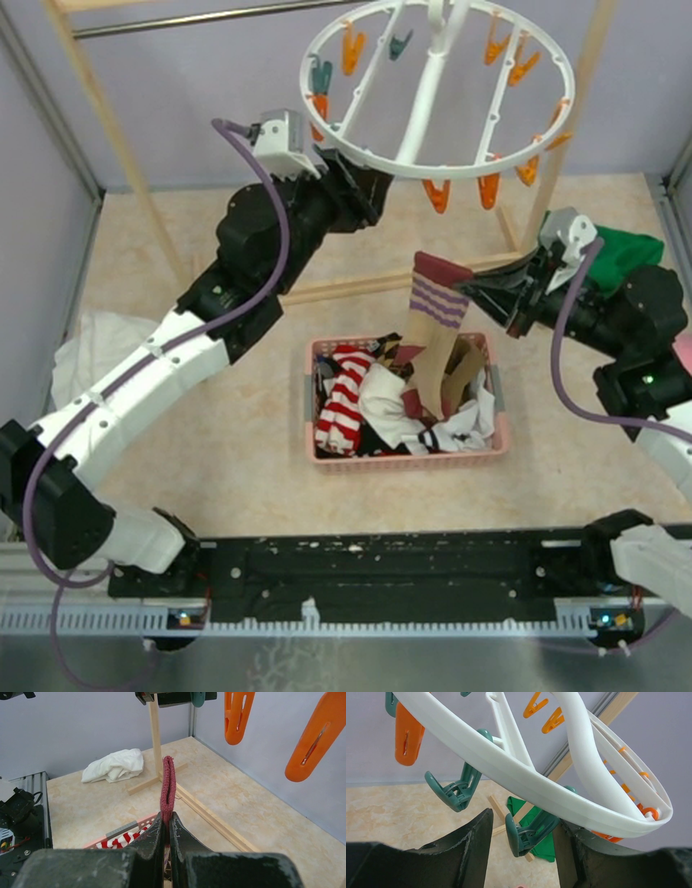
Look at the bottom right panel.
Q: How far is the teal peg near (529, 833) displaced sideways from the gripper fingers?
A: right 0.5 cm
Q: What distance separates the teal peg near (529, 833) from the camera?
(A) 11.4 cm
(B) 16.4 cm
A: A
